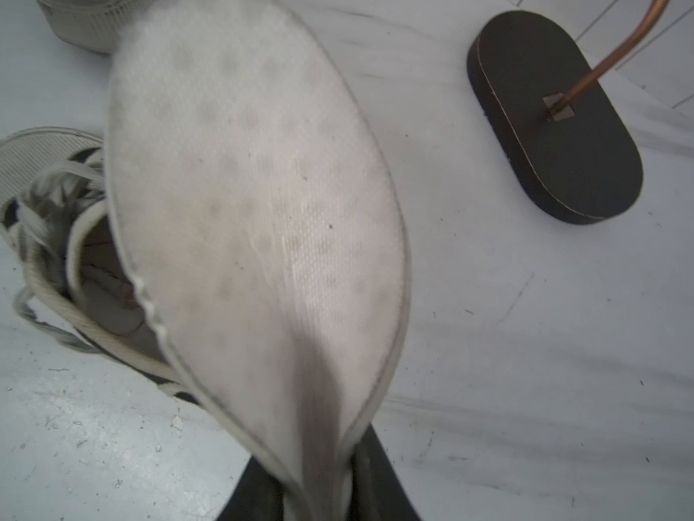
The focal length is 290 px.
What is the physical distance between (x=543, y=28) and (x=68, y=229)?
460 millimetres

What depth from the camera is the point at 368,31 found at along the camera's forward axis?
1.015 ft

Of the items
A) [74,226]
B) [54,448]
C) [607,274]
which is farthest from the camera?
[607,274]

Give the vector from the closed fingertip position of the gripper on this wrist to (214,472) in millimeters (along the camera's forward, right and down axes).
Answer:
(94, -80, 83)

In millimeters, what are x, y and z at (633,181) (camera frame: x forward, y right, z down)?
(310, 271, -71)

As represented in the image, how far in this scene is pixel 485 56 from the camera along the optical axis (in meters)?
0.310

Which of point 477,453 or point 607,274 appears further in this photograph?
point 607,274

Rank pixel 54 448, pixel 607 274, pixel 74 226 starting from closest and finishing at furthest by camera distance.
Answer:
1. pixel 74 226
2. pixel 54 448
3. pixel 607 274

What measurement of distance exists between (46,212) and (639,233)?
0.479m

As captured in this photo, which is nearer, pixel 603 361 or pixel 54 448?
pixel 54 448

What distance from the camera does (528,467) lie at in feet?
0.780

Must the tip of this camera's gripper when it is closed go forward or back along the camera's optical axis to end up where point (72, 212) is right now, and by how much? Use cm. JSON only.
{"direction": "forward", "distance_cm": 4.3}

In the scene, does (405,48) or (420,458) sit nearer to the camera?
(420,458)

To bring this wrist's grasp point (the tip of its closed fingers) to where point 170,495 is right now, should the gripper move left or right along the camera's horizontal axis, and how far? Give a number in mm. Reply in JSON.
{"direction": "left", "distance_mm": 107}

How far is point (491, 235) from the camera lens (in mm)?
282

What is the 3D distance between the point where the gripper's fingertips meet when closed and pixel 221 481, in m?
0.149

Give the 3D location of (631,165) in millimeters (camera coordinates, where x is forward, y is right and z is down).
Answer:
(315, 274, -86)

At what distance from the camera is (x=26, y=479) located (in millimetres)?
163

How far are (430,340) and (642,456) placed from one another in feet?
0.625

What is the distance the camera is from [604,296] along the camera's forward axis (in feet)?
0.960

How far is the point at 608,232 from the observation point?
1.026 feet

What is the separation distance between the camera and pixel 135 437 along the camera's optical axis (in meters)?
0.182

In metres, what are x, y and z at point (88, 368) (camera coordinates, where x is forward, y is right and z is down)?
(0.184, -0.180, 0.070)

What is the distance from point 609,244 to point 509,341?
0.147 m

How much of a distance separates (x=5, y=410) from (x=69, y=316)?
0.130 metres

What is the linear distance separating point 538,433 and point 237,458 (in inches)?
9.09

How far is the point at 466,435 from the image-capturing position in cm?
23.3
